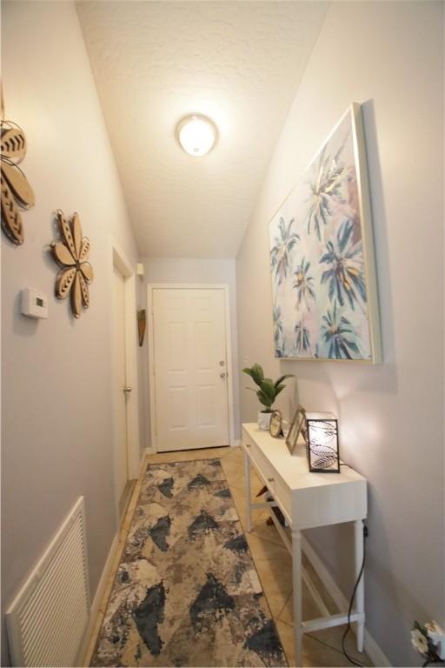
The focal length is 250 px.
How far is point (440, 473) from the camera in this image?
29.3 inches

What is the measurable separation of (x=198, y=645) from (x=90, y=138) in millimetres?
2507

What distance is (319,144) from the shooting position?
1.31 m

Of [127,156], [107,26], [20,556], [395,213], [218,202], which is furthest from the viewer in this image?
[218,202]

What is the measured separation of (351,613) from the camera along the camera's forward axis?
999 mm

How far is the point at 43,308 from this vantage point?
0.82m

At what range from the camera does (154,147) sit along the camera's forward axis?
1849 mm

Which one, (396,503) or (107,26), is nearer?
(396,503)

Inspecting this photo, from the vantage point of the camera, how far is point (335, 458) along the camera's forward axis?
1.07 meters

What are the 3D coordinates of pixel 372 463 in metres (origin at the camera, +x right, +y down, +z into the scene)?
(0.60, 0.52, 1.00)

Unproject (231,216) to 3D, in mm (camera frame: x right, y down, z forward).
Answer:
(94, -1215, 2576)

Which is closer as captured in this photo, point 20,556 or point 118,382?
point 20,556

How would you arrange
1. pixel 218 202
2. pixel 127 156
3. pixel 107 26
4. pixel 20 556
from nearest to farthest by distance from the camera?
pixel 20 556
pixel 107 26
pixel 127 156
pixel 218 202

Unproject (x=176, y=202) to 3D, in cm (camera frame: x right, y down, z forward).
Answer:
(-43, -125, 238)

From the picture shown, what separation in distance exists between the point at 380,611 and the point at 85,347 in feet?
5.44

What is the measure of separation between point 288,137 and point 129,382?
238 cm

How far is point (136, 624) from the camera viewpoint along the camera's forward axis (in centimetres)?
114

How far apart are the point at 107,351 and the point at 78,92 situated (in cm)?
134

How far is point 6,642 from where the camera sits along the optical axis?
608 mm

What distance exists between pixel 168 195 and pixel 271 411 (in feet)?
6.78

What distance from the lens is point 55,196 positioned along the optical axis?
37.8 inches

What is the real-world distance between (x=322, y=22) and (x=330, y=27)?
0.36 ft

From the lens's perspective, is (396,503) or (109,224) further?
(109,224)
